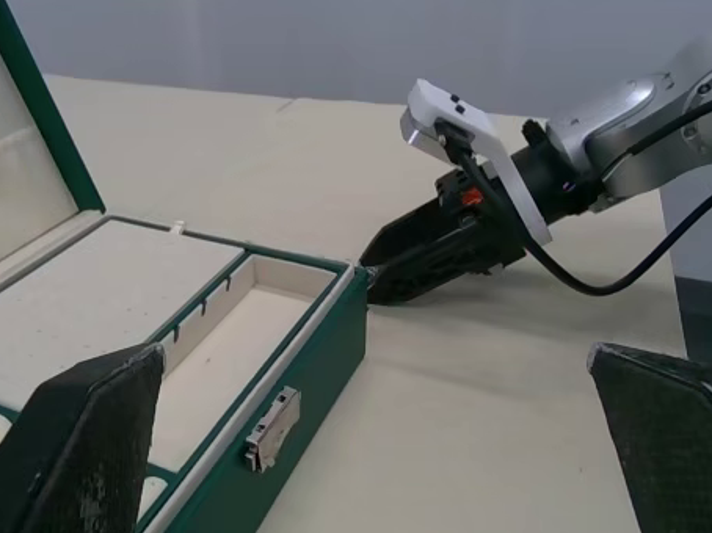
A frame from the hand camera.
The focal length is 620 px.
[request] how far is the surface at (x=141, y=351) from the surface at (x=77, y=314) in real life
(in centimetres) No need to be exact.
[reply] Approximately 20 centimetres.
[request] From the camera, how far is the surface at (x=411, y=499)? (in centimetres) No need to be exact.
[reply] Depth: 26 centimetres.
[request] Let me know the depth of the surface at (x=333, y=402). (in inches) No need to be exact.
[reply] Somewhere near 12 inches.
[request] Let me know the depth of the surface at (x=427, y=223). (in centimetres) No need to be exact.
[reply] Around 36 centimetres.
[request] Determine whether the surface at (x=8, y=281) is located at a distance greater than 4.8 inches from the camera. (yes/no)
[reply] Yes.
